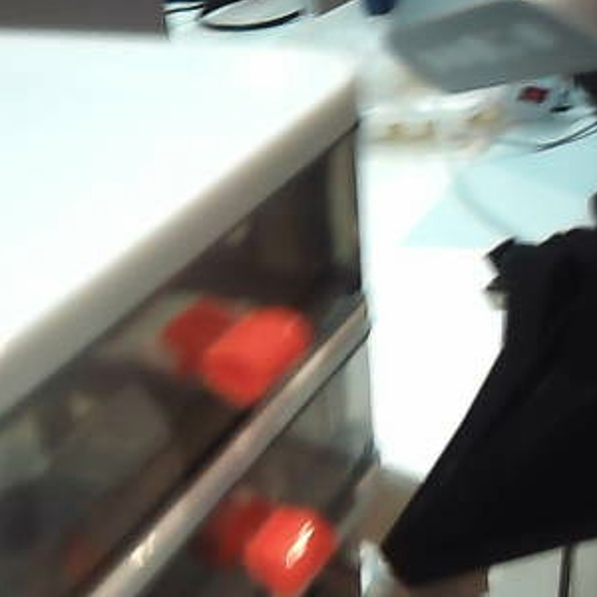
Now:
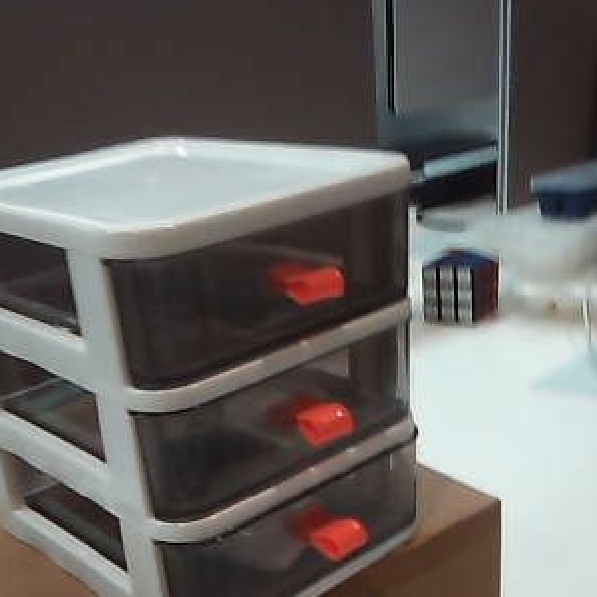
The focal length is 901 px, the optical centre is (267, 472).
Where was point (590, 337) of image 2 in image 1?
[445, 162]
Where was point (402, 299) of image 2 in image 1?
[360, 293]
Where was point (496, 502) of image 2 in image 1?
hidden
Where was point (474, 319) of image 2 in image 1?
hidden
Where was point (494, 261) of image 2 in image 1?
hidden
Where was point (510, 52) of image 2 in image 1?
out of view
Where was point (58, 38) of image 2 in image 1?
out of view
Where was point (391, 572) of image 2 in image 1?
out of view
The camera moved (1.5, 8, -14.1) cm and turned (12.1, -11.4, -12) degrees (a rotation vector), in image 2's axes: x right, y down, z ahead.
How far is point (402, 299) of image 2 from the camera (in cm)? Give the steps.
In image 1: (360, 293)
Lens distortion: small
Without the rotation = (360, 293) rotated by (-12.1, 11.4, 12) degrees = (560, 524)
Shift in y = 524 - 299 = 225 px
Pixels from centre = 524 - 472 = 52 px
Depth = (focal length · move down - pixels from centre · move ahead) / shift = (901 · 8 - 52 · (-14.1)) / 225 = (7208 - (-733.2)) / 225 = 7941.2 / 225 = 35.3 cm
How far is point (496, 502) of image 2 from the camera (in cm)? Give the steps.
In image 1: hidden, so can't triangulate
Depth by eye ≈ 41.3 cm
